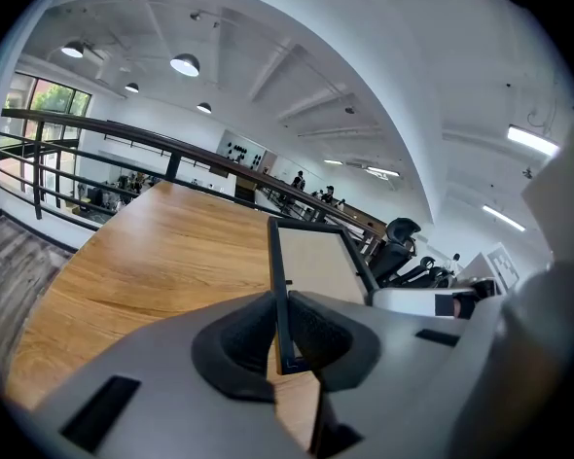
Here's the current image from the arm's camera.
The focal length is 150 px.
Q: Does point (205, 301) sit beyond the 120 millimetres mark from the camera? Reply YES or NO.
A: YES
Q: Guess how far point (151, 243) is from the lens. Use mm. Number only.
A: 268
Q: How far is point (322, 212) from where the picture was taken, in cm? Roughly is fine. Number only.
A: 138
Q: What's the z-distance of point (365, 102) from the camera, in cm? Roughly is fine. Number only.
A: 109
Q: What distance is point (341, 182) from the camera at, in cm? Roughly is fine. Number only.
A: 546
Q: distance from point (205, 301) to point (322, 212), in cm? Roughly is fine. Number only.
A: 128
